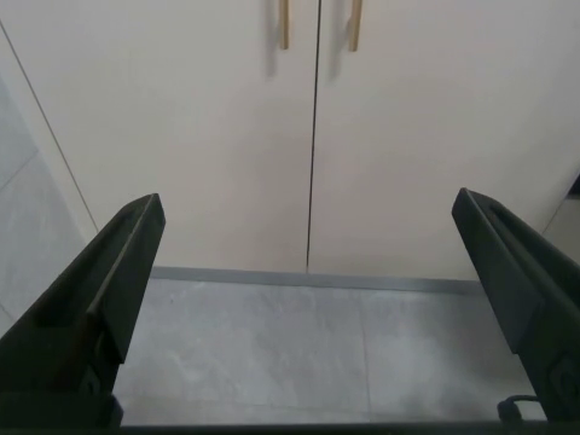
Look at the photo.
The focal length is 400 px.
From the spot at pixel (570, 243), how far is the spot at pixel (381, 212)? In millimetres, please. Answer: 356 mm.
Which is farther away in this picture, the spot at pixel (88, 148) or the spot at pixel (473, 352)? Answer: The spot at pixel (473, 352).
What is the depth value of the spot at pixel (326, 152)? In millimetres, please. Answer: 578 mm.
Which has the lower depth value, the spot at pixel (274, 81) or the spot at pixel (195, 384)? Answer: The spot at pixel (274, 81).
